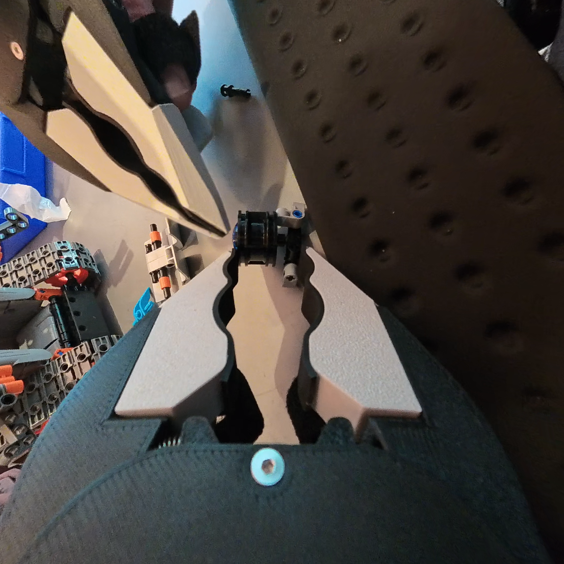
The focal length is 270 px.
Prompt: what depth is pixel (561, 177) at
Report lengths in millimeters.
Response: 91 mm

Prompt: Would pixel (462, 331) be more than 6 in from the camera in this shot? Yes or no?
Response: no

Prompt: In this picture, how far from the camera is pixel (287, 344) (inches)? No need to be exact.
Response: 6 in

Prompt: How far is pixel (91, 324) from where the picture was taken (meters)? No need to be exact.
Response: 0.23 m

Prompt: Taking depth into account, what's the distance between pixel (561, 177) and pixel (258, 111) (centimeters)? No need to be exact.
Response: 16 cm

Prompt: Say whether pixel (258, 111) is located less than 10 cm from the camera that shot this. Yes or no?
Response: no

